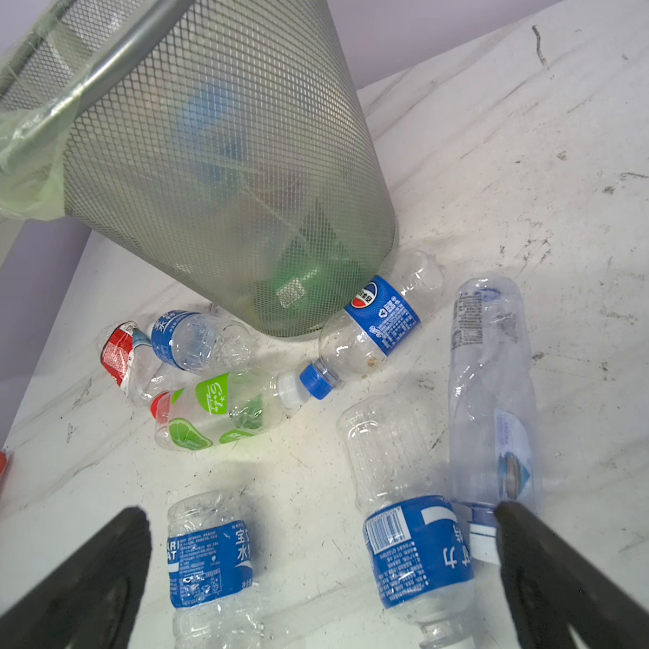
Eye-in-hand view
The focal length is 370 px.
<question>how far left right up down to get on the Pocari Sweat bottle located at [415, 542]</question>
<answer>right: 6.2 centimetres, then down: 13.1 centimetres</answer>
